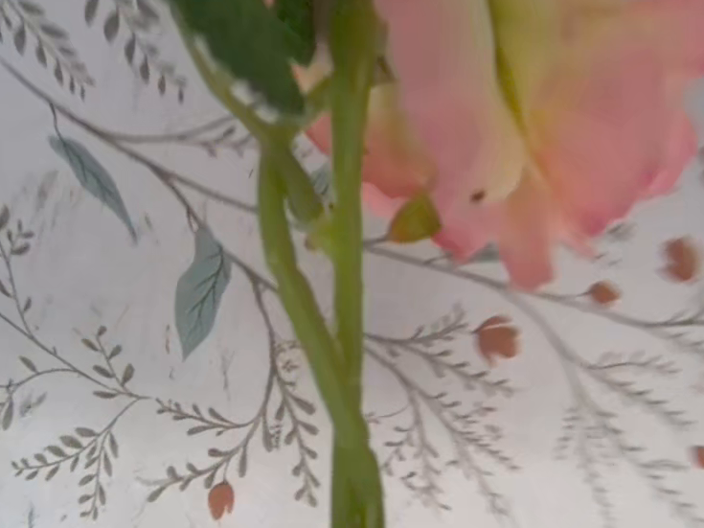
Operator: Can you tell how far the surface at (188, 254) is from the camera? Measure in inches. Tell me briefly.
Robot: Looks like 8.2 inches.
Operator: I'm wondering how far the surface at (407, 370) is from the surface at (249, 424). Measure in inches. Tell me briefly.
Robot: Close to 2.1 inches.
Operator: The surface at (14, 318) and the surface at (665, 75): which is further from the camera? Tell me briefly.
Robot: It would be the surface at (14, 318).
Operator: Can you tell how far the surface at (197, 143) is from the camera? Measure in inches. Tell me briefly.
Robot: Roughly 8.7 inches from the viewpoint.
